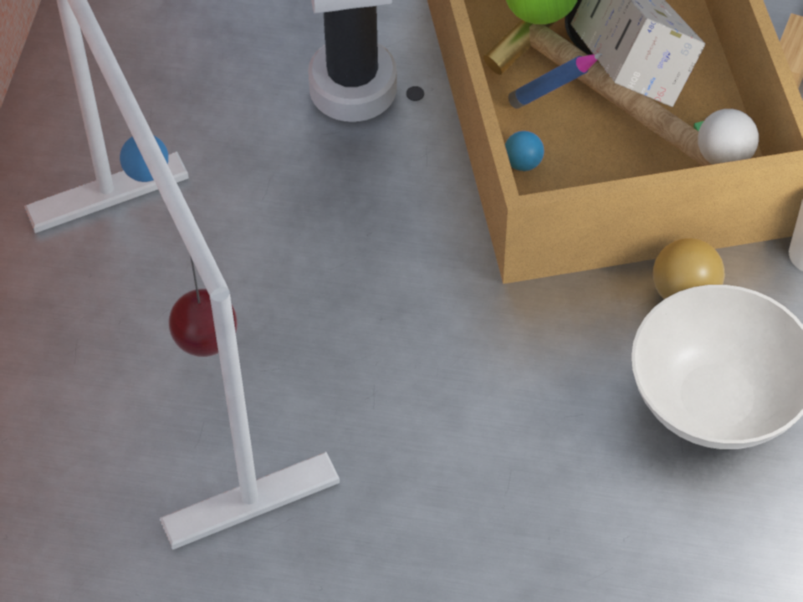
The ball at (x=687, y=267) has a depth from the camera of 1.8m.
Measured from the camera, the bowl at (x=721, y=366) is 1.9m away.
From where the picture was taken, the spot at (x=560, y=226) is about 1.9m away.
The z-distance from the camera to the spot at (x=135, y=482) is 1.8m.
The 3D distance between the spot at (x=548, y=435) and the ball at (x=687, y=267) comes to 0.2m.
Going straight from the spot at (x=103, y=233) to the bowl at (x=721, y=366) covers 0.6m.
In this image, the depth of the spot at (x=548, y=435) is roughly 1.8m.
